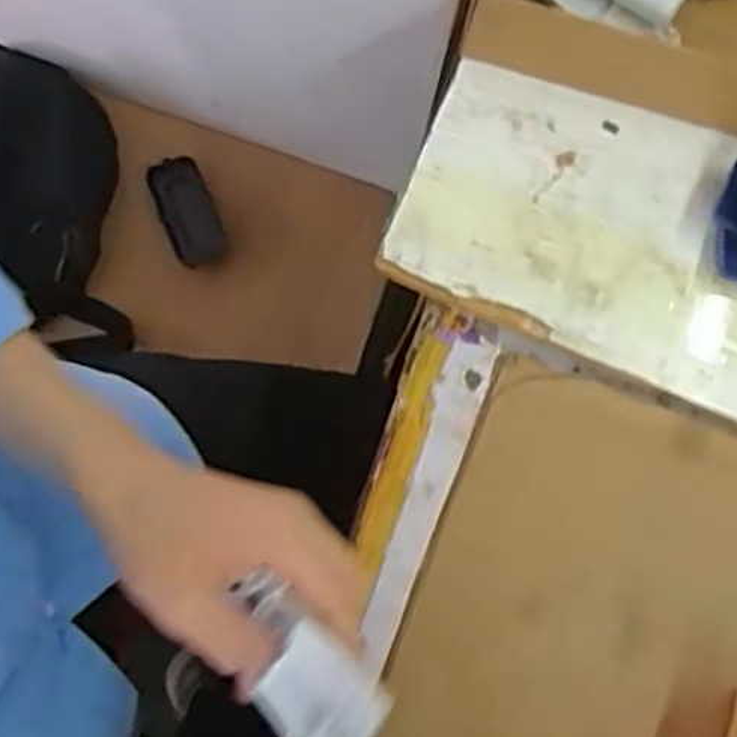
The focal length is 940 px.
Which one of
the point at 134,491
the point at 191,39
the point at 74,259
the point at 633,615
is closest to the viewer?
the point at 134,491

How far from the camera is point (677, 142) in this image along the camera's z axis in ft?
1.72

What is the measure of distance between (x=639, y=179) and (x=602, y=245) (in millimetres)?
45

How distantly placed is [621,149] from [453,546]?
0.24 m

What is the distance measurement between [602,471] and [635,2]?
0.874 feet

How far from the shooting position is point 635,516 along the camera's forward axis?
19.95 inches

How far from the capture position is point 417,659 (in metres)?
0.51

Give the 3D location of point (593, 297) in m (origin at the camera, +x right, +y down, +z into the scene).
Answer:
(0.123, -0.039, 0.509)

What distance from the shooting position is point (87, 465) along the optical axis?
0.43 metres

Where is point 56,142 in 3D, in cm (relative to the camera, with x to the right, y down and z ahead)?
(-31.5, -22.9, 92.9)

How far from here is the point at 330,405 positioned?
2.359 ft

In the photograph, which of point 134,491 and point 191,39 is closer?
point 134,491

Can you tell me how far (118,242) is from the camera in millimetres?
925

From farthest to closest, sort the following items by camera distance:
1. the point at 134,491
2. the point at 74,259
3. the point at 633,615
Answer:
1. the point at 74,259
2. the point at 633,615
3. the point at 134,491

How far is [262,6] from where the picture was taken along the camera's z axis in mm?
691

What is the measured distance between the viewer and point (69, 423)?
0.43 meters

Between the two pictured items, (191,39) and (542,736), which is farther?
(191,39)

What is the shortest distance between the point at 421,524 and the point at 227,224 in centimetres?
52.0

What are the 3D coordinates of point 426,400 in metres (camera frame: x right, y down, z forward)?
(0.032, 0.017, 0.525)

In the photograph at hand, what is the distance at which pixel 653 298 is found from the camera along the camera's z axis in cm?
51.3

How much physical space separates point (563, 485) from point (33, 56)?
0.71 metres

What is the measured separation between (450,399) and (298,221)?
0.47 m

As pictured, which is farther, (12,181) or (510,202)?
(12,181)
